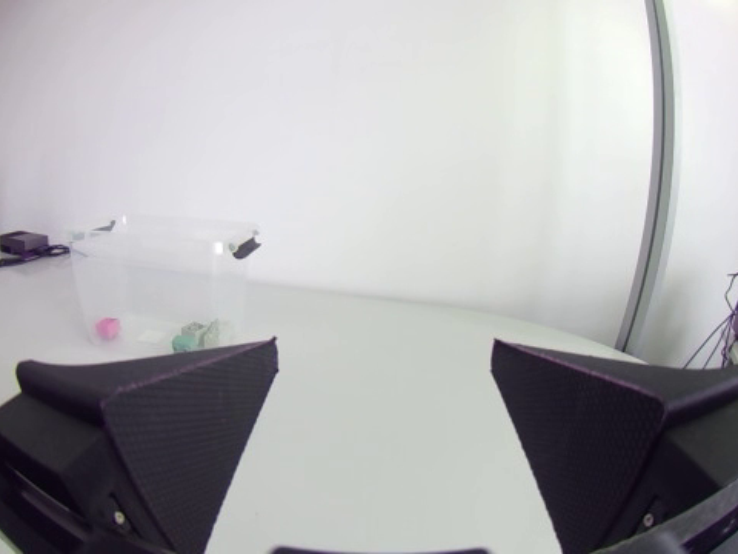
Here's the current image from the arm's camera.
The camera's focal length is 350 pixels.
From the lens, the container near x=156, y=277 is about 375 mm away.
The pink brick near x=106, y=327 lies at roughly 396 mm from the camera.
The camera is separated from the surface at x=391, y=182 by 758 mm.
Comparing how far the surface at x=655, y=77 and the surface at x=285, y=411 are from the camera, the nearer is the surface at x=285, y=411.
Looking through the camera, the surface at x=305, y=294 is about 775 mm away.
